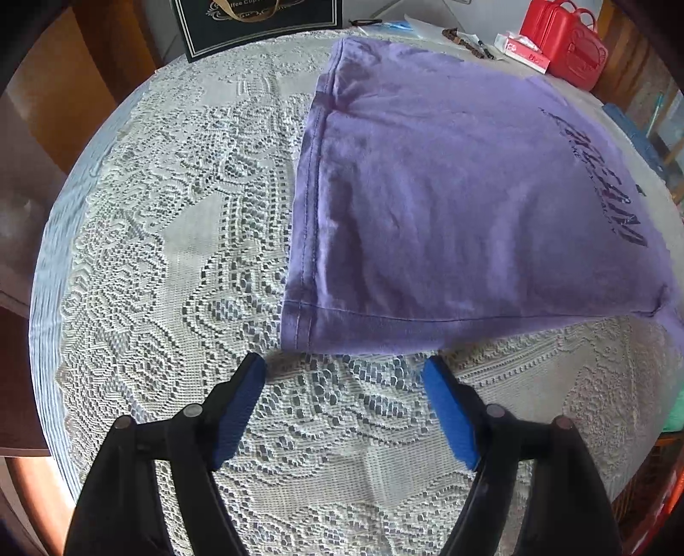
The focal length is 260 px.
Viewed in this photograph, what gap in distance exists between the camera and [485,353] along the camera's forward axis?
0.120 metres

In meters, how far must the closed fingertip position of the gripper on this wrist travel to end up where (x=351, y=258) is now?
0.051

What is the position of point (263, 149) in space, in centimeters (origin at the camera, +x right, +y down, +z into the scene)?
(-5.8, -10.4, 17.0)

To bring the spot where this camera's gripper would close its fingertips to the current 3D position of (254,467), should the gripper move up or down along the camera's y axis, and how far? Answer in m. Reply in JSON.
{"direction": "down", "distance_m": 0.052}

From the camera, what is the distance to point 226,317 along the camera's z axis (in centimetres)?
12.7

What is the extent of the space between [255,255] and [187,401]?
8.9 centimetres

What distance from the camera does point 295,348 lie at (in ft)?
0.395

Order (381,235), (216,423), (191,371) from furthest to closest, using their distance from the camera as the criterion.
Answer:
(381,235) → (191,371) → (216,423)

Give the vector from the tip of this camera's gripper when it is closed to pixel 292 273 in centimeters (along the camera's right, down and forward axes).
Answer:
(-2.4, -4.2, 0.0)

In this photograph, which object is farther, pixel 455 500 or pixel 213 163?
pixel 213 163

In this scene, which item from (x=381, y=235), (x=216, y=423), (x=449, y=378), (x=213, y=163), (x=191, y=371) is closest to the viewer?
(x=216, y=423)

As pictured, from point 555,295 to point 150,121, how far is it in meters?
0.431

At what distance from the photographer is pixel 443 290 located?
131mm

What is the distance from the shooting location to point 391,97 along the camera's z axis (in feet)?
0.638

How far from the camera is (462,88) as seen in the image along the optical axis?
0.687 ft

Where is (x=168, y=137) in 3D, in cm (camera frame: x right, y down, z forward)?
(-17.1, -15.0, 18.5)

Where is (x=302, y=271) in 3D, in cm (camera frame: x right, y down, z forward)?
(-2.0, -0.9, 13.1)

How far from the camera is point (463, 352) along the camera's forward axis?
121 millimetres

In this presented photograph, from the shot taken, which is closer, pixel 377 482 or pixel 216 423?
pixel 216 423

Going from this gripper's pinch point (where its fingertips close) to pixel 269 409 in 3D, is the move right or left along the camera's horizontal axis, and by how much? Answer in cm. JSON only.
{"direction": "left", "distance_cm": 3.4}

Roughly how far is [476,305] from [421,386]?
0.053 metres

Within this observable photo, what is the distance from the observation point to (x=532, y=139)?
18.2 centimetres

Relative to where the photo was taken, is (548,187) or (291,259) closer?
(291,259)

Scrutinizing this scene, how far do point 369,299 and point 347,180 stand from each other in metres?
0.079

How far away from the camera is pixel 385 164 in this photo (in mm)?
163

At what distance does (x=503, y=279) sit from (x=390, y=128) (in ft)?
0.463

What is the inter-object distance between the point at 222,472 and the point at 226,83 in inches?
14.54
